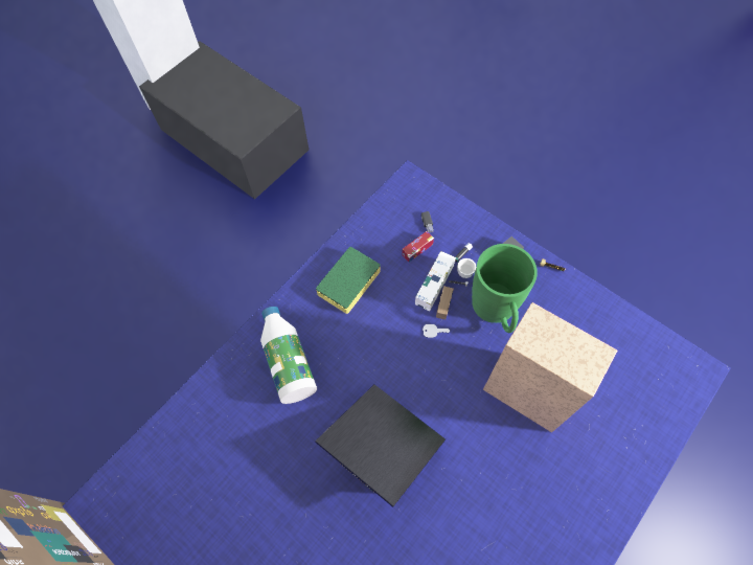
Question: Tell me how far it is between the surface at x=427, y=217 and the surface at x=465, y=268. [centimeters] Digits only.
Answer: 13

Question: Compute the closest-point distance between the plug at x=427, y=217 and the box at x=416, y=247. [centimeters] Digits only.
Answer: 1

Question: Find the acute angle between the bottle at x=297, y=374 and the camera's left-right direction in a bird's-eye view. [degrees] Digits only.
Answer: 68

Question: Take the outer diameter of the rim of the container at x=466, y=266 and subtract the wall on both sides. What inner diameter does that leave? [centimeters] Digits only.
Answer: 3

